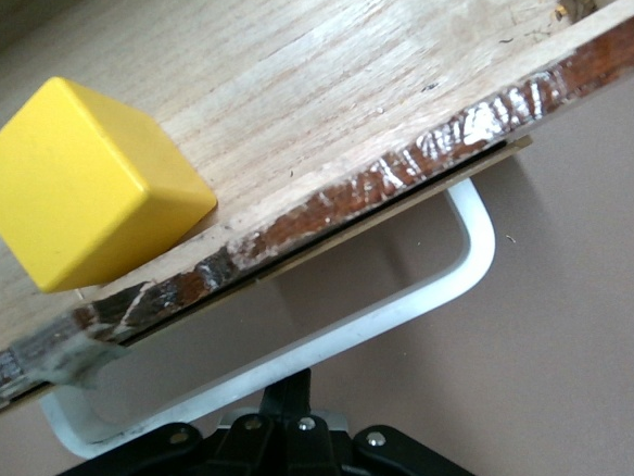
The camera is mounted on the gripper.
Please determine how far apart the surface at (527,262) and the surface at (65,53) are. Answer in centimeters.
The real-world distance between the surface at (527,262) and the surface at (65,53) is approximately 26.7 cm.
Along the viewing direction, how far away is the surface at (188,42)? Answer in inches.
Relative to the camera, the surface at (188,42) sits at a depth of 6.7 in.
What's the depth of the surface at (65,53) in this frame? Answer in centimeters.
The surface at (65,53) sits 17.9 cm from the camera.
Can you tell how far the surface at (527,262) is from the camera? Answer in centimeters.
Relative to the camera, the surface at (527,262) sits at a depth of 25.7 cm.
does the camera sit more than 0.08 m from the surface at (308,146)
yes
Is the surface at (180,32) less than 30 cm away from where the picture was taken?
yes
